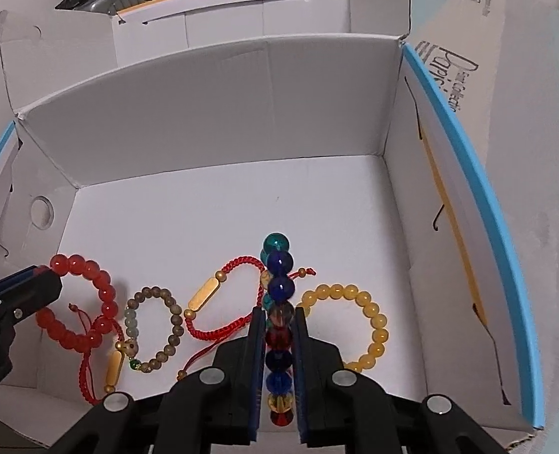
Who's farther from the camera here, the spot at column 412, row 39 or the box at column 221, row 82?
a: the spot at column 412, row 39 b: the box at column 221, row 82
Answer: a
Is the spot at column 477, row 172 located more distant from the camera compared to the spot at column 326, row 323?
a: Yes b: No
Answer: b
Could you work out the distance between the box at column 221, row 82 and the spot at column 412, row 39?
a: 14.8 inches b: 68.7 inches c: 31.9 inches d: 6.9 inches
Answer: a
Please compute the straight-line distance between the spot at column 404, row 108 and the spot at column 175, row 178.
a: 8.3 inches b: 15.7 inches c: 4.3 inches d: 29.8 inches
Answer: a
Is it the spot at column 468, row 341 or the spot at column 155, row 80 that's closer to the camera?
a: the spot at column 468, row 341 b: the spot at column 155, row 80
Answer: a
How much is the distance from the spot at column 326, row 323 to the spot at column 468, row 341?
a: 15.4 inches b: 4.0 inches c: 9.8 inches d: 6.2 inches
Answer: b
